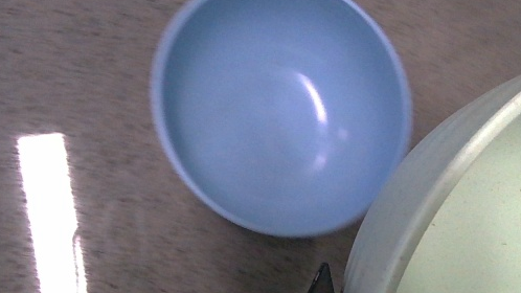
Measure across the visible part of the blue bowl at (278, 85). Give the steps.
Real size ≈ 13.2 cm
Edge pixels: (207, 203), (348, 0)
Size in the image = sqrt((348 - 207)^2 + (203 - 0)^2) = 247 px
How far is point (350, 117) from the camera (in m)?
0.262
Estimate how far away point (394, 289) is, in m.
0.070
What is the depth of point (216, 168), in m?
0.231
